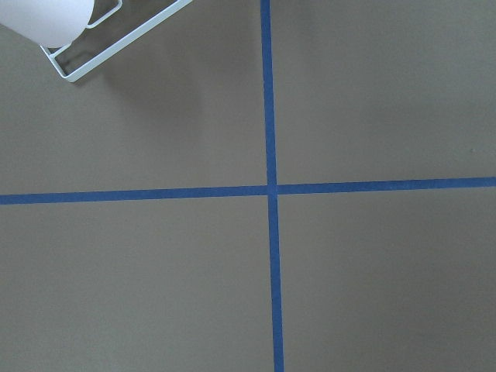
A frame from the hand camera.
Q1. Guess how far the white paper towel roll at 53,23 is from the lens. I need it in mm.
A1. 283

